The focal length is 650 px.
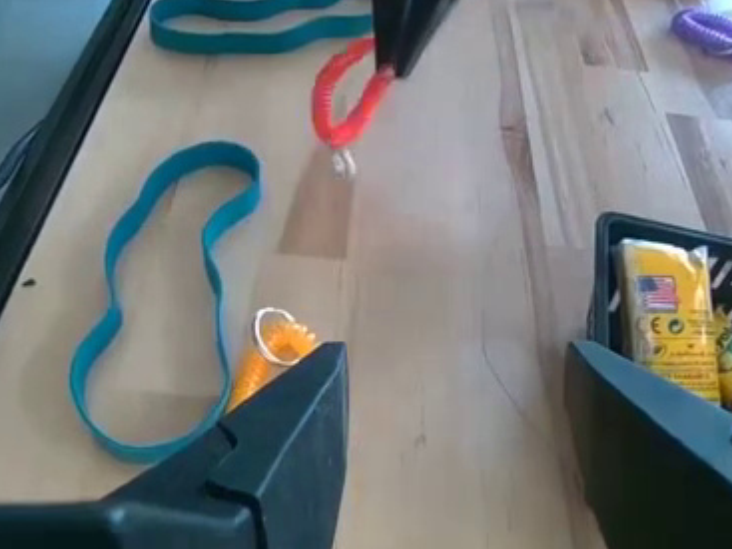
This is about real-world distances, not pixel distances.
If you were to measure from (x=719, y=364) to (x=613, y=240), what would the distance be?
2.39 inches

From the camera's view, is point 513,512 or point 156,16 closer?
point 513,512

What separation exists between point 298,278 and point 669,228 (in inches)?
6.00

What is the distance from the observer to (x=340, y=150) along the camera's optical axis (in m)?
0.330

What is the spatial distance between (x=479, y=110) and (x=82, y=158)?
0.682 feet

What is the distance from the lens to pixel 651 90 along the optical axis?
1.263ft

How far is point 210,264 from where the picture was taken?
0.898 feet

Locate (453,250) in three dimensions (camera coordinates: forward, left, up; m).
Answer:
(0.297, -0.041, 0.011)

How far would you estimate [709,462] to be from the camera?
6.4 centimetres

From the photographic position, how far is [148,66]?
14.14 inches

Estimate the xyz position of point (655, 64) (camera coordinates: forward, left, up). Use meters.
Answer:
(0.401, -0.188, 0.136)

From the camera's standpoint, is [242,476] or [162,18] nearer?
[242,476]

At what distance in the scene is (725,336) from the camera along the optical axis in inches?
9.48

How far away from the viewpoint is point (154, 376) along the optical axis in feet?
0.821

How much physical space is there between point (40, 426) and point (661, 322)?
0.223m

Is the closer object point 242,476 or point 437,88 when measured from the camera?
point 242,476

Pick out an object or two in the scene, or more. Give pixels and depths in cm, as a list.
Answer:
- wooden counter (453, 294): 28.3 cm

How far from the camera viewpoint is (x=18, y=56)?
1585mm
